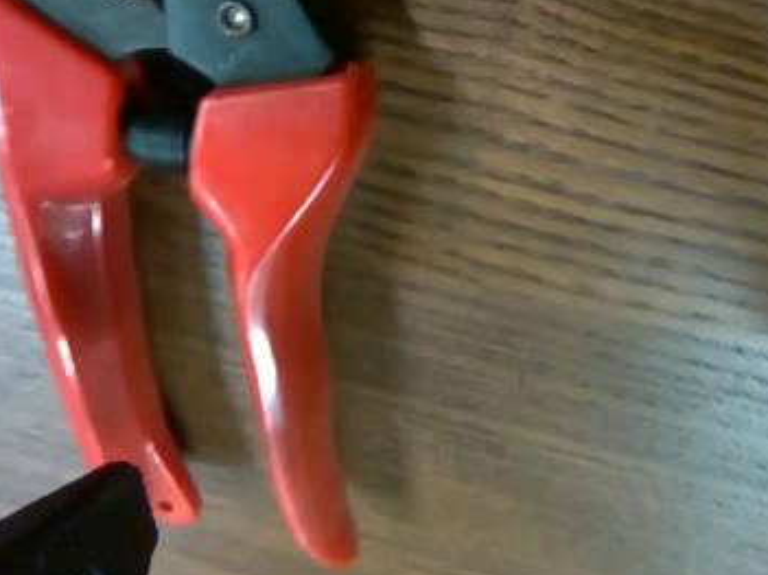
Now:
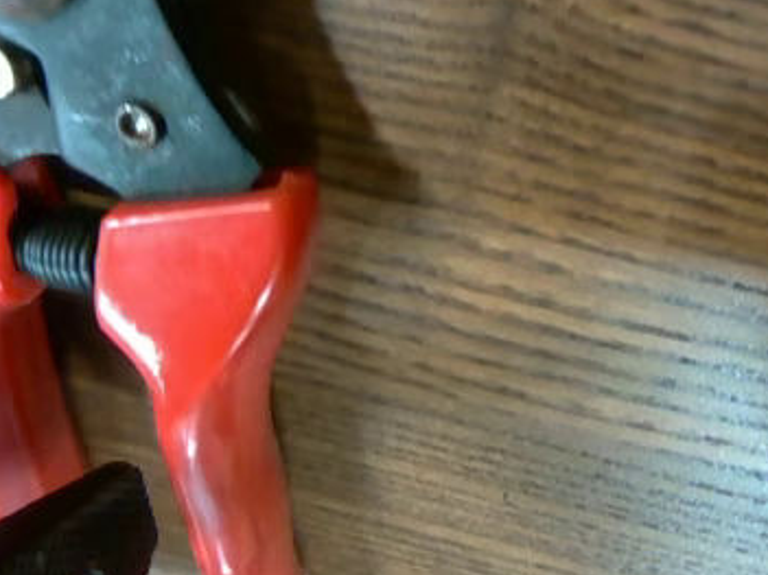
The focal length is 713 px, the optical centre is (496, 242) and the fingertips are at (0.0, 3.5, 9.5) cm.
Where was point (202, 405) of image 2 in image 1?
[270, 269]
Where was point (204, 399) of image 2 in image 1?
[272, 262]
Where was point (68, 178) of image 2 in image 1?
[171, 68]
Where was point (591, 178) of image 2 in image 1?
[597, 75]
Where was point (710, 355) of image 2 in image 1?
[696, 235]
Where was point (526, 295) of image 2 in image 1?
[541, 183]
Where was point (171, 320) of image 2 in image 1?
[251, 188]
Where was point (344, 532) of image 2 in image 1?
[377, 419]
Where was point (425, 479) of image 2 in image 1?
[450, 363]
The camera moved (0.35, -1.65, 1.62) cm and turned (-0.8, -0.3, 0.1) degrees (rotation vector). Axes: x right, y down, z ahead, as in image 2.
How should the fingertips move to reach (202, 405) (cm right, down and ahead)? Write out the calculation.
Same point in image 1: (270, 269)
Lens distortion: small
Without the rotation = (270, 269) rotated by (0.8, 0.3, -0.1) degrees = (274, 259)
Disparity in y = 259 - 405 = -146 px
Pixels from centre = 259 - 242 = 17 px
Depth = (focal length × move down - pixels from centre × move ahead) / disparity = (713 × (-1.65) - 17 × 1.62) / (-146) = (-1176.45 - 27.54) / (-146) = -1203.99 / (-146) = 8.2 cm
Right of the camera = (x - centre x) × depth / focal length = (202 - 496) × 8.2 / 713 = -3.4 cm
Down from the camera = (y - centre y) × depth / focal length = (405 - 242) × 8.2 / 713 = 1.9 cm
From the fingertips = (right, down, depth) - fingertips = (-3.4, 1.9, 8.2) - (0.0, 3.5, 9.5) = (-3.4, -1.6, -1.3) cm
Would closing now pinch that exact spot? no
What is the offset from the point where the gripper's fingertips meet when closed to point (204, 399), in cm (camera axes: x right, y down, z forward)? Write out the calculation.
Same point in image 1: (272, 262)
Lens distortion: small
Without the rotation = (272, 262) rotated by (0.8, 0.3, -0.1) degrees = (276, 252)
Disparity in y = 252 - 399 = -147 px
Pixels from centre = 252 - 242 = 10 px
Depth = (focal length × move down - pixels from centre × move ahead) / disparity = (713 × (-1.65) - 10 × 1.62) / (-147) = (-1176.45 - 16.2) / (-147) = -1192.65 / (-147) = 8.1 cm
Right of the camera = (x - centre x) × depth / focal length = (204 - 496) × 8.1 / 713 = -3.3 cm
Down from the camera = (y - centre y) × depth / focal length = (399 - 242) × 8.1 / 713 = 1.8 cm
From the fingertips = (right, down, depth) - fingertips = (-3.3, 1.8, 8.1) - (0.0, 3.5, 9.5) = (-3.3, -1.7, -1.4) cm
Would closing now pinch that exact spot? no
